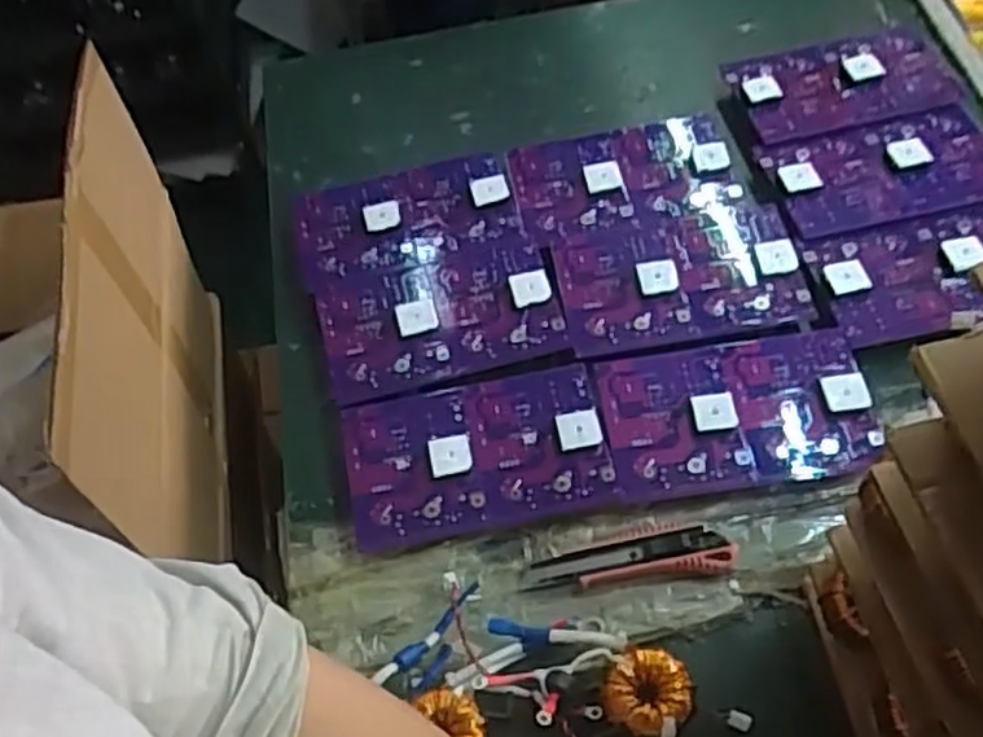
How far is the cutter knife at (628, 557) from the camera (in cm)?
66.6
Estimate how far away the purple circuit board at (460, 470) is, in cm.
70.1
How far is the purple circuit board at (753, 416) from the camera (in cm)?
68.8
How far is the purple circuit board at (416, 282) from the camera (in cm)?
79.7
